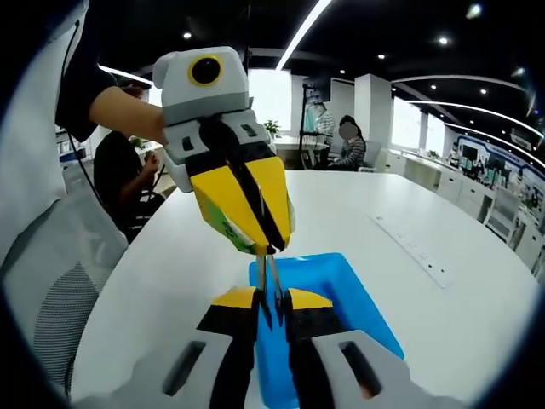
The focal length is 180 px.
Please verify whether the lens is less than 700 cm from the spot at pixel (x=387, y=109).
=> Yes.
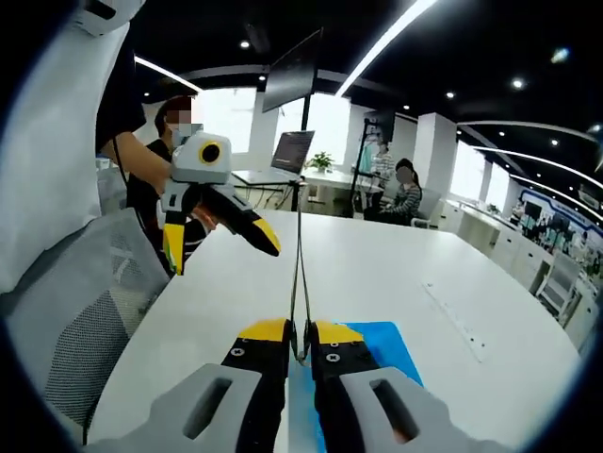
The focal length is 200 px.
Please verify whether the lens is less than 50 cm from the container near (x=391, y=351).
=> Yes.
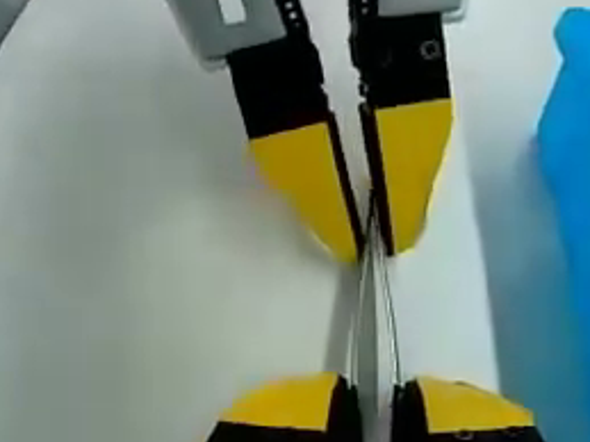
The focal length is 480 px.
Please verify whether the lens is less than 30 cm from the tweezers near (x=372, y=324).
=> Yes.
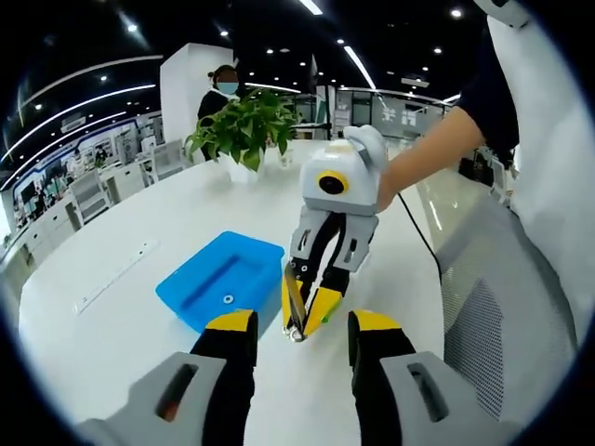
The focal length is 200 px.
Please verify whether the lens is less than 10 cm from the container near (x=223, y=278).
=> No.
